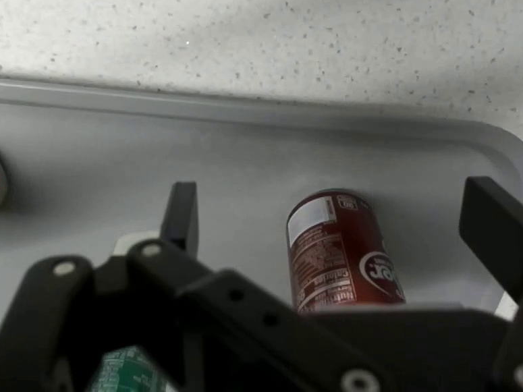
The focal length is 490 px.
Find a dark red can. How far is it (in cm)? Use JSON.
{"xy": [341, 256], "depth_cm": 25.0}
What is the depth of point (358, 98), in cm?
28.1
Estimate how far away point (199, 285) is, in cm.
9.4
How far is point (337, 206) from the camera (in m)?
0.288
